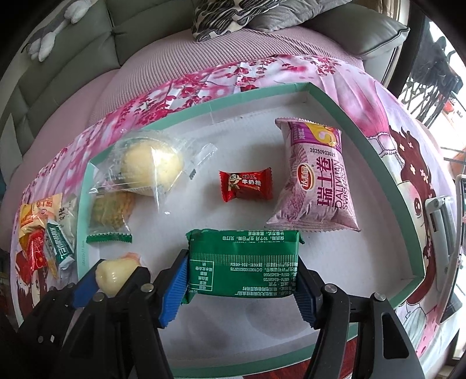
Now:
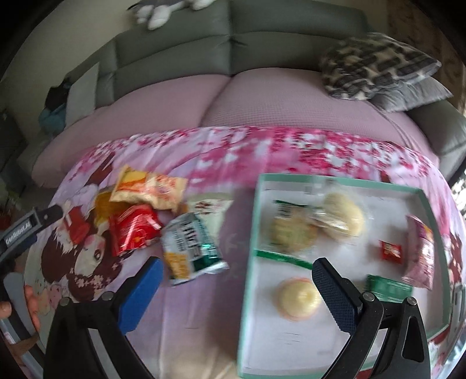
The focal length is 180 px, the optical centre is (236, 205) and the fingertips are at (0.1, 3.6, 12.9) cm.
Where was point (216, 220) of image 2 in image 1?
[69, 220]
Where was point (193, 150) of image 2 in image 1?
[67, 162]
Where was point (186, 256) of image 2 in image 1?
[52, 260]
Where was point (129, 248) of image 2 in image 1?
[37, 268]
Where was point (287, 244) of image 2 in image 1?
[101, 223]
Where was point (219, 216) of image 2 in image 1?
[70, 216]
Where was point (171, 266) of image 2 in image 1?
[52, 272]
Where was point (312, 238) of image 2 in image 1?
[121, 207]
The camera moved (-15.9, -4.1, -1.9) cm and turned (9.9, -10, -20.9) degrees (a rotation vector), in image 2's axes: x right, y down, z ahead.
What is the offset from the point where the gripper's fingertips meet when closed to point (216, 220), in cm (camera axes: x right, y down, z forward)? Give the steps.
In image 1: (69, 220)
Lens distortion: too large to triangulate
Depth ≈ 20.8 cm
Right of the camera = (x − centre x) × depth ÷ focal length = (216 − 236) × 20.8 ÷ 180 = -2.3 cm
Down from the camera = (y − centre y) × depth ÷ focal length = (220 − 205) × 20.8 ÷ 180 = 1.7 cm
From the fingertips = (right, down, depth) − fingertips = (-2.3, 1.7, 20.8) − (0.1, 3.6, 12.9) = (-2.4, -1.9, 7.9) cm
Between the fingers? no
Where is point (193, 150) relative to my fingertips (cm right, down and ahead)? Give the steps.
In image 1: (67, 162)
Lens distortion: too large to triangulate
Depth ≈ 30.9 cm
Right of the camera ≈ -7.9 cm
Down from the camera ≈ -10.1 cm
From the fingertips = (right, down, depth) − fingertips = (-7.9, -10.1, 30.9) − (0.1, 3.6, 12.9) = (-8.0, -13.7, 18.0) cm
Between the fingers? no
